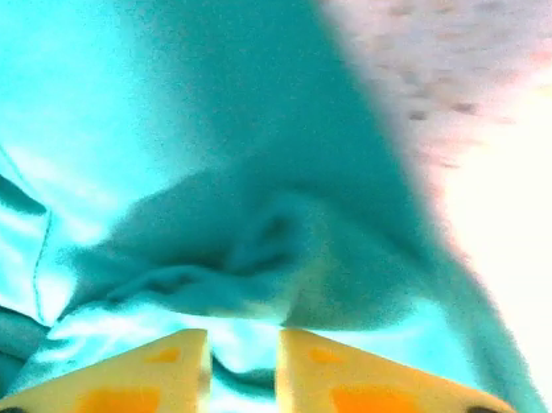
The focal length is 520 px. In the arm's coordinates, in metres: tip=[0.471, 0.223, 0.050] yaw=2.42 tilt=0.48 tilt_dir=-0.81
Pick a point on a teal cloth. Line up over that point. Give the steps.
Teal cloth: at (91, 111)
Spot straight below the gripper: (292, 283)
Error right in the picture ≈ -0.058 m
Error up in the picture ≈ 0.029 m
Picture right, in the arm's axes = (cos(yaw), sin(yaw)) = (cos(2.42), sin(2.42)) = (-0.751, 0.661)
Picture up, in the arm's axes = (-sin(yaw), cos(yaw)) = (-0.661, -0.751)
Move = error right × picture right + error up × picture up = -0.058 × (-0.751, 0.661) + 0.029 × (-0.661, -0.751) = (0.024, -0.060) m
Goal = tip + move = (0.471, 0.223) + (0.024, -0.060) = (0.495, 0.163) m
Distance to move = √(0.024² + (-0.060)²) = 0.065 m
Lined up to begin with (within 0.02 m)? 0.065 ≥ 0.02, so no
